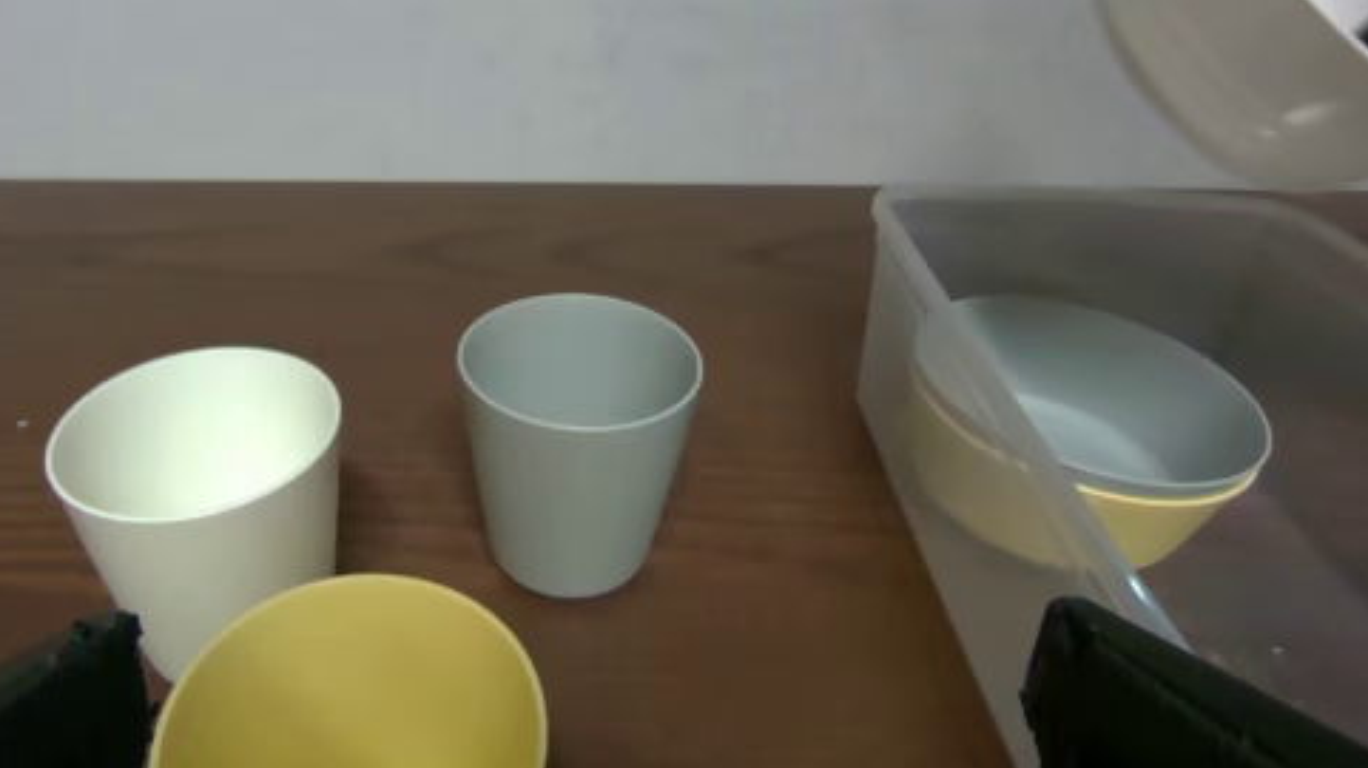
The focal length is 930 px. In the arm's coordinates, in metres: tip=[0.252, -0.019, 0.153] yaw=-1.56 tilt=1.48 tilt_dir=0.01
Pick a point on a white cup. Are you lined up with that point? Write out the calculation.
White cup: pixel (194, 450)
Spot straight below the gripper: below the image
Offset right in the image ≈ -0.111 m
Offset up in the image ≈ 0.165 m
Image right, in the arm's axes = (cos(yaw), sin(yaw)) = (cos(-1.56), sin(-1.56)) = (0.011, -1.000)
Image up, in the arm's axes = (-sin(yaw), cos(yaw)) = (1.000, 0.011)
Move = offset right × image right + offset up × image up = -0.111 × (0.011, -1.000) + 0.165 × (1.000, 0.011) = (0.164, 0.113) m
Goal = tip + move = (0.252, -0.019) + (0.164, 0.113) = (0.416, 0.094) m
Distance to move = √(0.164² + 0.113²) = 0.199 m
Lined up (within 0.02 m)? 0.199 ≥ 0.02, so no
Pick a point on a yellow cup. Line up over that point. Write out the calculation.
Yellow cup: pixel (351, 721)
Spot straight below the gripper: below the image
Offset right in the image ≈ -0.045 m
Offset up in the image ≈ 0.078 m
Image right, in the arm's axes = (cos(yaw), sin(yaw)) = (cos(-1.56), sin(-1.56)) = (0.011, -1.000)
Image up, in the arm's axes = (-sin(yaw), cos(yaw)) = (1.000, 0.011)
Move = offset right × image right + offset up × image up = -0.045 × (0.011, -1.000) + 0.078 × (1.000, 0.011) = (0.078, 0.046) m
Goal = tip + move = (0.252, -0.019) + (0.078, 0.046) = (0.330, 0.027) m
Distance to move = √(0.078² + 0.046²) = 0.091 m
Lined up to begin with (within 0.02 m)? 0.091 ≥ 0.02, so no
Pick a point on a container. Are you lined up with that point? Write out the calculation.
Container: pixel (1312, 593)
Spot straight below the gripper: below the image
Offset right in the image ≈ 0.278 m
Offset up in the image ≈ 0.168 m
Image right, in the arm's axes = (cos(yaw), sin(yaw)) = (cos(-1.56), sin(-1.56)) = (0.011, -1.000)
Image up, in the arm's axes = (-sin(yaw), cos(yaw)) = (1.000, 0.011)
Move = offset right × image right + offset up × image up = 0.278 × (0.011, -1.000) + 0.168 × (1.000, 0.011) = (0.171, -0.276) m
Goal = tip + move = (0.252, -0.019) + (0.171, -0.276) = (0.423, -0.295) m
Distance to move = √(0.171² + (-0.276)²) = 0.325 m
Lined up (within 0.02 m)? 0.325 ≥ 0.02, so no
